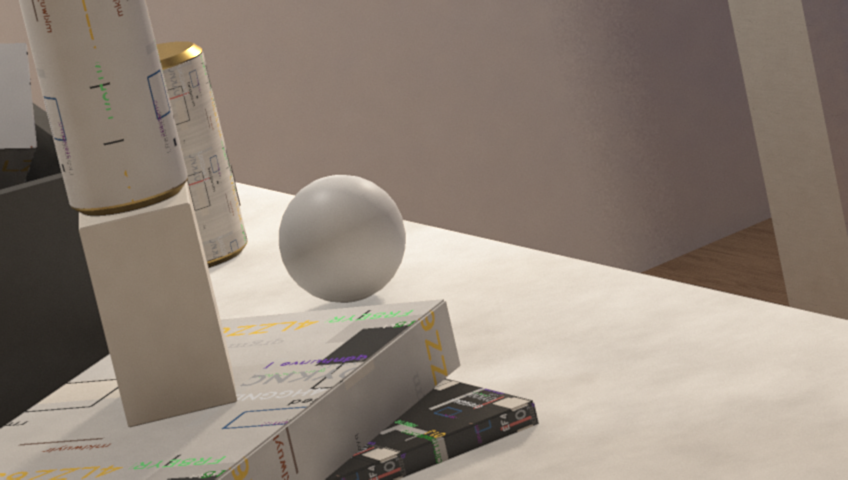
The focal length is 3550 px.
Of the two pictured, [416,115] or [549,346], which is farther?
[416,115]

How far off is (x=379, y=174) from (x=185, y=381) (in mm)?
3602

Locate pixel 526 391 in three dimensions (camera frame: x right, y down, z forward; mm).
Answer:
(47, 70, 1630)

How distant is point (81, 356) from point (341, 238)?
0.158 meters

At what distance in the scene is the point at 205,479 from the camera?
145.1 centimetres

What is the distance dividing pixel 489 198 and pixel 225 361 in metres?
3.727

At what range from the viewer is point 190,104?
1982mm

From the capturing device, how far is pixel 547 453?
5.029 ft

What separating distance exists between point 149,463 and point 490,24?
3786mm

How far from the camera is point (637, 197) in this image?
543.7 cm

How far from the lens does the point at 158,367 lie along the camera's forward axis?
1.546 metres

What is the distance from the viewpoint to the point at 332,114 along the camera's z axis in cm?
509.1

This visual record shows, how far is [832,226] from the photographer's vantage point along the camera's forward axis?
3.962m

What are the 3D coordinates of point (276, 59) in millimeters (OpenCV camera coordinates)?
(-209, -256, 5028)

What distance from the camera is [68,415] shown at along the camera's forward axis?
1594mm

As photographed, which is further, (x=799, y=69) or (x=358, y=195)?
(x=799, y=69)

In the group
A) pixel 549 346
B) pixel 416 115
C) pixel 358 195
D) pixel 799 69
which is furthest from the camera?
pixel 416 115
